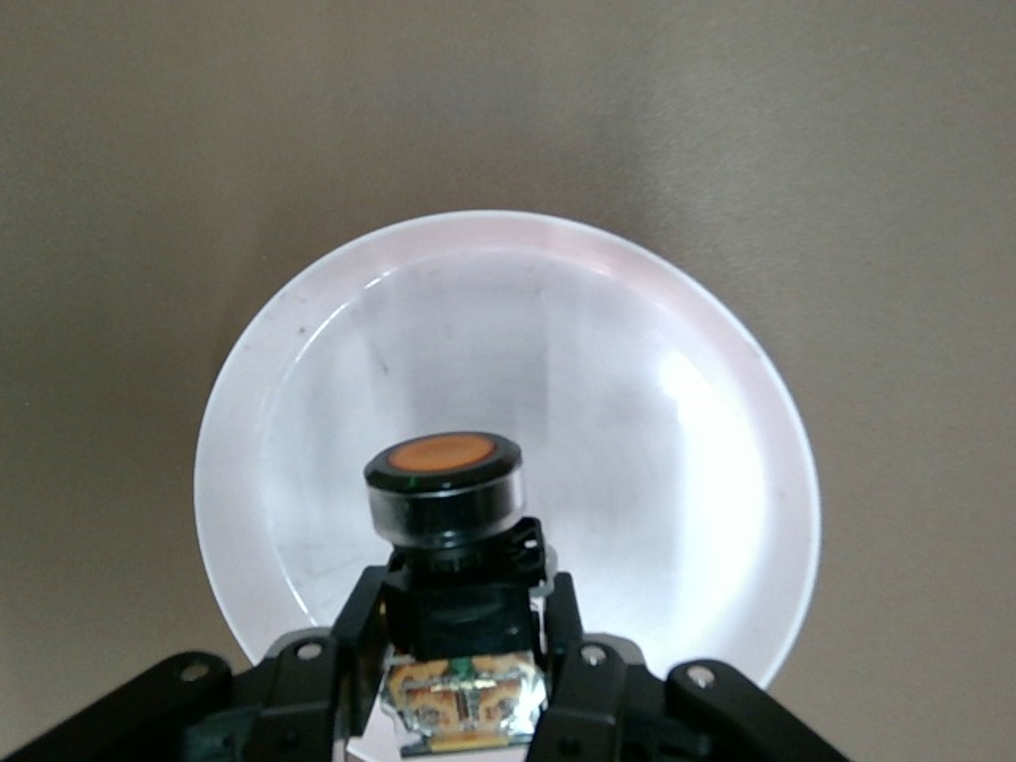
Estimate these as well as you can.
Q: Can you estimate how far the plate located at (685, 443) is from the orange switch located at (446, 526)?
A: Somewhere around 8.6 cm.
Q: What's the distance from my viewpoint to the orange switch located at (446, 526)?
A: Its depth is about 12.6 cm.
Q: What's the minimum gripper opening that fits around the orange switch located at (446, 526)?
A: Just about 3.3 cm.
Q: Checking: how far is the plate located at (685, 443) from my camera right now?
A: About 18.2 cm.
